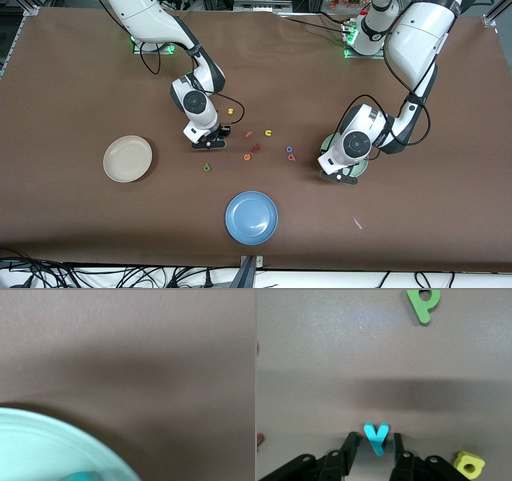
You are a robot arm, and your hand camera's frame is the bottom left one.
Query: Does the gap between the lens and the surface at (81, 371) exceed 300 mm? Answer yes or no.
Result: No
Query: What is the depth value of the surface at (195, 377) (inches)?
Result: 7.5 in
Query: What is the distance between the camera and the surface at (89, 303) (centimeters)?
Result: 17.9 cm
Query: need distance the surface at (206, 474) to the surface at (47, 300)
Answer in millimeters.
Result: 144 mm
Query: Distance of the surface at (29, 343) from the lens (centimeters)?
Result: 18.0 cm
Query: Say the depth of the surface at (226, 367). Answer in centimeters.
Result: 19.1 cm
